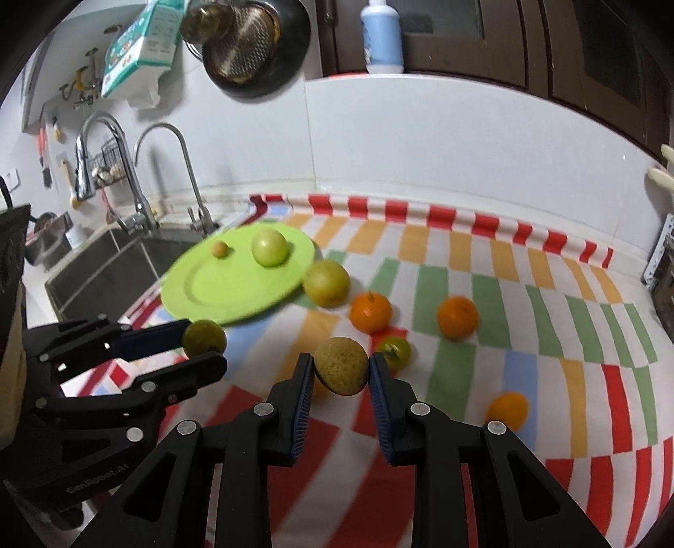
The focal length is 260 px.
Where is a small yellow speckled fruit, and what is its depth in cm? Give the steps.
Pixel: (340, 360)
Endpoints: (340, 337), (343, 395)
Span in the image = √((343 - 340)² + (395 - 337)²) = 58 px
True span ≈ 2.6 cm
Distance from the camera = focal length · true span / span in the image = 260 · 2.6 / 58 = 11.7 cm
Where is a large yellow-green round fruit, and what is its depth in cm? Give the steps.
Pixel: (326, 282)
Endpoints: (326, 259), (326, 307)
Span in the image = 307 - 259 = 48 px
True span ≈ 4.9 cm
Distance from the camera = focal length · true span / span in the image = 260 · 4.9 / 48 = 26.5 cm
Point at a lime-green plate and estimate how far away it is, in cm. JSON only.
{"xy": [228, 290], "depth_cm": 30.8}
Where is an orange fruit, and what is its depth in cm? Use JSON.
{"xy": [457, 312], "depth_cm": 21.6}
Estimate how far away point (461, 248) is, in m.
0.350
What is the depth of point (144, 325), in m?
0.272
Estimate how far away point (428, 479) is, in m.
0.049
